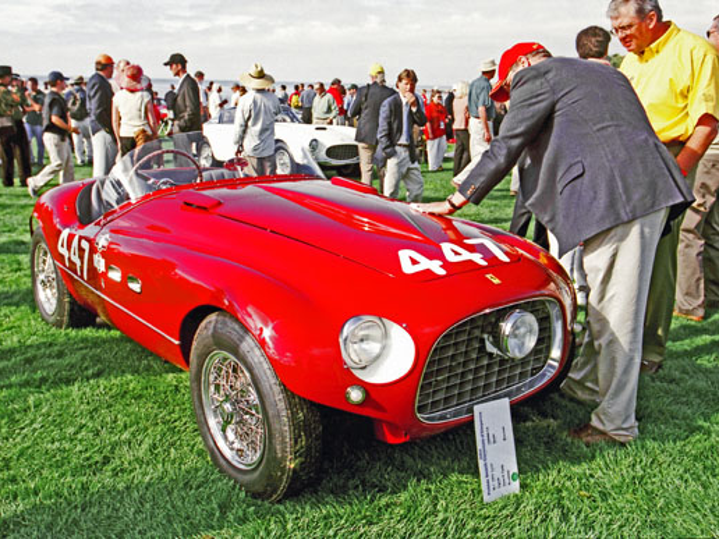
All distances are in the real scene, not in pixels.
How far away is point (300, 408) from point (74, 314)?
262cm

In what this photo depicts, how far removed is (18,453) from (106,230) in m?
1.29

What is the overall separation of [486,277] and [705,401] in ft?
5.82

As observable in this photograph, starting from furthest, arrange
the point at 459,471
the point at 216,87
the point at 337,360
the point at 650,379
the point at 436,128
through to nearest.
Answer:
the point at 216,87
the point at 436,128
the point at 650,379
the point at 459,471
the point at 337,360

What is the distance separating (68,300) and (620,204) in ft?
11.3

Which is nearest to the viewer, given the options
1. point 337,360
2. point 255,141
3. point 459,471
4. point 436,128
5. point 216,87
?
point 337,360

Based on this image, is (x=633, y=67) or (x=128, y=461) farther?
(x=633, y=67)

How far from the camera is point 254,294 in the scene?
2.51 m

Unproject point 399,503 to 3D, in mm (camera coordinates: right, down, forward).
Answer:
(161, 955, 2634)

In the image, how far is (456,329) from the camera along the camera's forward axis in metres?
2.52

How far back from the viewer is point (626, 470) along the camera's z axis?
2890mm

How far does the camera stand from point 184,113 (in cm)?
909

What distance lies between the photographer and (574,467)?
9.55ft

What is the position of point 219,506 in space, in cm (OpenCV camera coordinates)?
(-57, 97, 261)

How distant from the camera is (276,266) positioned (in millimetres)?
2661

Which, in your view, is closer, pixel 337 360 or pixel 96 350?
pixel 337 360

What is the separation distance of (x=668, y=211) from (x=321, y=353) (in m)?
1.80

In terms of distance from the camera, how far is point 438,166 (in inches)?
565

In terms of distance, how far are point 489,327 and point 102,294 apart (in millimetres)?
2236

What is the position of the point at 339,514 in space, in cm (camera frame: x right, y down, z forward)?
(-8, 97, 256)

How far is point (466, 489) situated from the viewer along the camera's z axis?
2.73m

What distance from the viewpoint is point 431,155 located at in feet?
46.8

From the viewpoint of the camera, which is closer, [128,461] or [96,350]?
[128,461]
